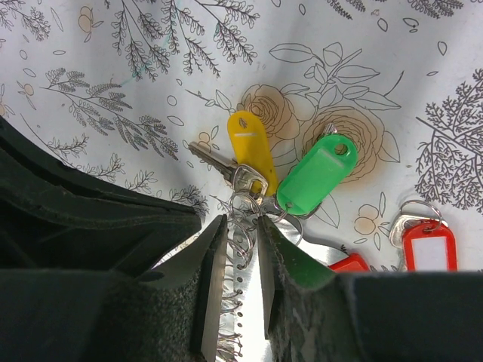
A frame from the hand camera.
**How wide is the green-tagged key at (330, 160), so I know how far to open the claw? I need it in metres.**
0.020 metres.

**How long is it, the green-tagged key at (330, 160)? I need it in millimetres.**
49 millimetres.

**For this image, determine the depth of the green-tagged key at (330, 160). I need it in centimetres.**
14.2 centimetres.

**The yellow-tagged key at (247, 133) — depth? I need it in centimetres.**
14.6 centimetres.

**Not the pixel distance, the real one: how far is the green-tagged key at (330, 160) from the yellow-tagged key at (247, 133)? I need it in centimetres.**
4.3 centimetres.

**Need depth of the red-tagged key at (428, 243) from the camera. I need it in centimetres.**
14.1 centimetres.

